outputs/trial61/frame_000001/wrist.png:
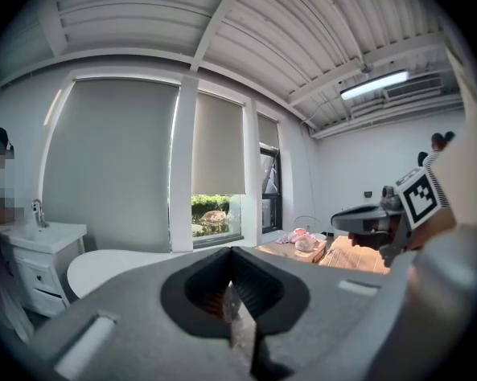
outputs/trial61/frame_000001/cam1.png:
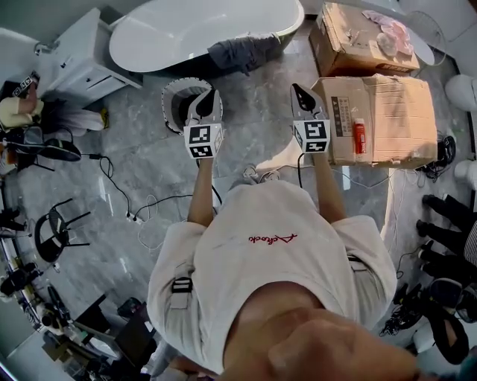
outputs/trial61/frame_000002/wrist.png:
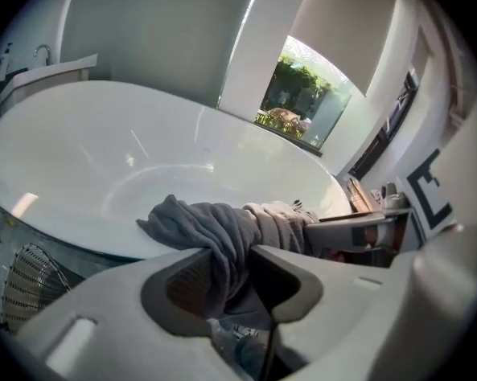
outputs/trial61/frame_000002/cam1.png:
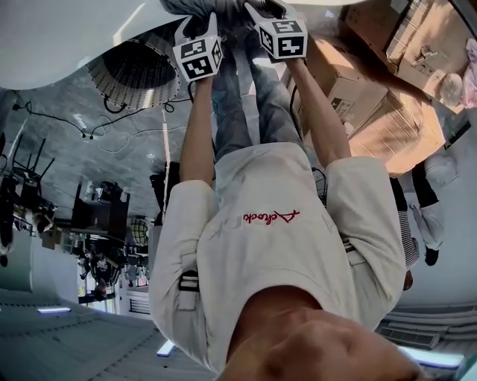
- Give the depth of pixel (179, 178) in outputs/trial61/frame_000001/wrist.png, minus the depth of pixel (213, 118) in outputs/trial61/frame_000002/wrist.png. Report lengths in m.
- 0.57 m
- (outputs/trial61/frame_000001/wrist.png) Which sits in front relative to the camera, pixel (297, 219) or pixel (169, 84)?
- pixel (169, 84)
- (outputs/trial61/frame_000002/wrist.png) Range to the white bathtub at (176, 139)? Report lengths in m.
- approx. 0.55 m
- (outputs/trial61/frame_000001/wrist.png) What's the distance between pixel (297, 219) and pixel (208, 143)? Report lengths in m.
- approx. 1.98 m
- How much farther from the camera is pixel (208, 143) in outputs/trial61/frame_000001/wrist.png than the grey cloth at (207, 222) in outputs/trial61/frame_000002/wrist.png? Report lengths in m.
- 1.34 m
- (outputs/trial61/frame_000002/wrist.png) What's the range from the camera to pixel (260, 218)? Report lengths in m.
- approx. 0.12 m
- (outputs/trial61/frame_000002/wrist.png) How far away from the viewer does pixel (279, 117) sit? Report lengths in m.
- approx. 0.91 m
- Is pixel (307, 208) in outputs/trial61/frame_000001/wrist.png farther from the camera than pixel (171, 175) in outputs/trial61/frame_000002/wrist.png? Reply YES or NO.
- YES
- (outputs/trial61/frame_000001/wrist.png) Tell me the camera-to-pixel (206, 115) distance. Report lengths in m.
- approx. 1.44 m
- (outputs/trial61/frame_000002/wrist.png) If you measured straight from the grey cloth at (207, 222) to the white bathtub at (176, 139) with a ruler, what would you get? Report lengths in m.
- approx. 0.61 m
